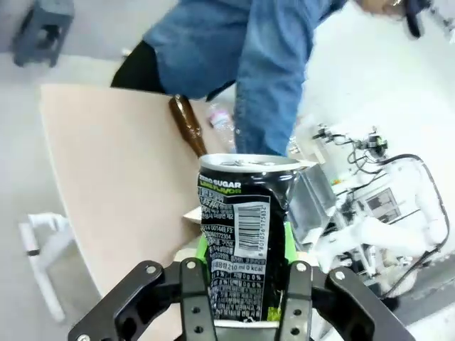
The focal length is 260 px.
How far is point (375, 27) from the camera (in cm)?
255.1
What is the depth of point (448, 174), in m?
2.498
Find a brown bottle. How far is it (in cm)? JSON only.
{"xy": [182, 111], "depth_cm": 66.9}
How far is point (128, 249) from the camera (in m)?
0.406
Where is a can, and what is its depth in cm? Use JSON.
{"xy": [244, 188], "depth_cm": 10.8}
